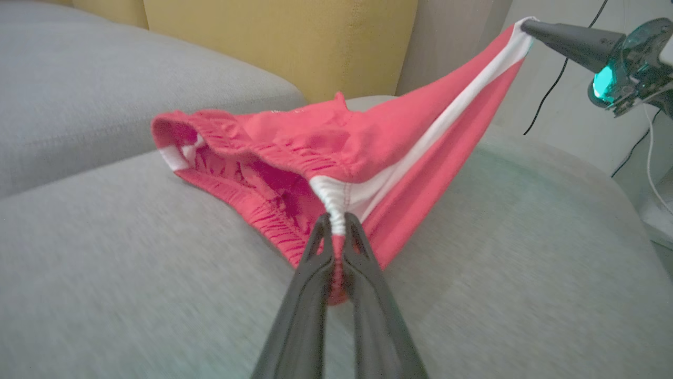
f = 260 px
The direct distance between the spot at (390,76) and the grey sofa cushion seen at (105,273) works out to 714 mm.
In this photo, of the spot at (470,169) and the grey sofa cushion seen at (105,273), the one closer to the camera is the grey sofa cushion seen at (105,273).
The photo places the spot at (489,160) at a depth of 323 mm.
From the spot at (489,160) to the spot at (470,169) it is 55 mm.
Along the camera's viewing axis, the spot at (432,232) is 192 mm out.
